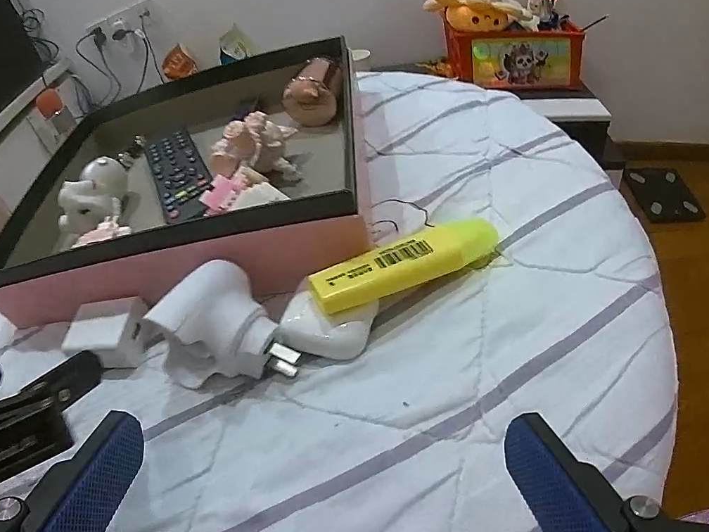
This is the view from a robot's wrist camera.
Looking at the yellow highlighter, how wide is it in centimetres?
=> 2.4
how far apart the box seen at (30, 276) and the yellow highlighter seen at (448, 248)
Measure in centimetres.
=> 25.3
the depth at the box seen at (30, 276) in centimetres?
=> 23.7
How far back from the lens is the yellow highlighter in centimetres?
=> 20.4
